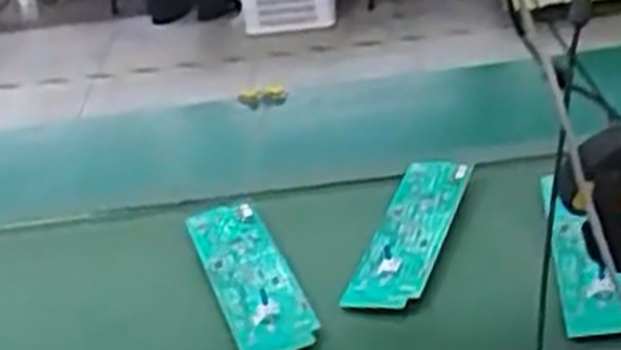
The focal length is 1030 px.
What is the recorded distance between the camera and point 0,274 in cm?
129.3

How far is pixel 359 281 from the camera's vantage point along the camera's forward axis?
1094mm

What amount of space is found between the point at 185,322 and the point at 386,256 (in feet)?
0.740

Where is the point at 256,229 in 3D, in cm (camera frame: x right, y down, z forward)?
(-6.2, 6.3, 119.0)

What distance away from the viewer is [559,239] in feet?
3.605

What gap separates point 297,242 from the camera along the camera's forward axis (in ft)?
3.985

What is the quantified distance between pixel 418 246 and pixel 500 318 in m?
0.143

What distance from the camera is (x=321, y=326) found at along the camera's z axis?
1029 millimetres

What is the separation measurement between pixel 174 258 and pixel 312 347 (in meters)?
0.253

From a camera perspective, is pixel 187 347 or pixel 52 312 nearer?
pixel 187 347

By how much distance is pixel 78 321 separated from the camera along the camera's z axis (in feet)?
3.906

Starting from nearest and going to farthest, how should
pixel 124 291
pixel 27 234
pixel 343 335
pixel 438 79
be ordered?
pixel 343 335 < pixel 124 291 < pixel 27 234 < pixel 438 79

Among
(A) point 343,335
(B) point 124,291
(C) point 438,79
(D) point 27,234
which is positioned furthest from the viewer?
(C) point 438,79

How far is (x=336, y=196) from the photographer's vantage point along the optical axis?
1.265m

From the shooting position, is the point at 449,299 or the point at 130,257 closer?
the point at 449,299

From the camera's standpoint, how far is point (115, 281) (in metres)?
1.209

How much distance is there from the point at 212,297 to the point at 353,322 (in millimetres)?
167

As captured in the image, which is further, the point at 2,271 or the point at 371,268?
the point at 2,271

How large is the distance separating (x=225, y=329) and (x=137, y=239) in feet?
0.763

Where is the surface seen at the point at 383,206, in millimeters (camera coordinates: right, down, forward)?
(85, 37, 1204)

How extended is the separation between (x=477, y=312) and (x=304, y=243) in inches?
10.05

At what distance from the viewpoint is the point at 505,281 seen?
1.059 m

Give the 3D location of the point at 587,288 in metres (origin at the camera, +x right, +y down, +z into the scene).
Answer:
(0.274, 0.112, 1.018)
